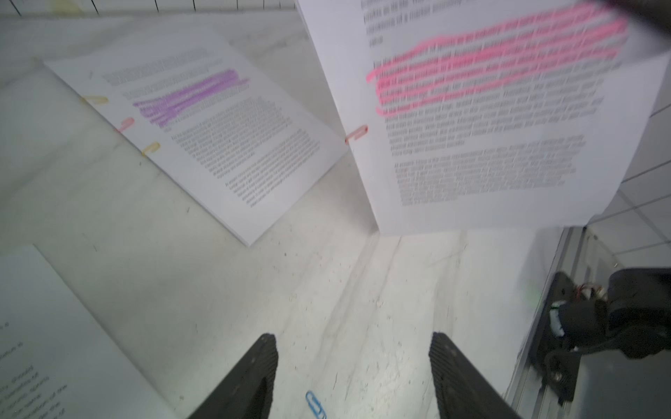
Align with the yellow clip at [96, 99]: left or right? left
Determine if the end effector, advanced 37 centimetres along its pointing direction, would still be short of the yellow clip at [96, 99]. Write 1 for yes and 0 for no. 0
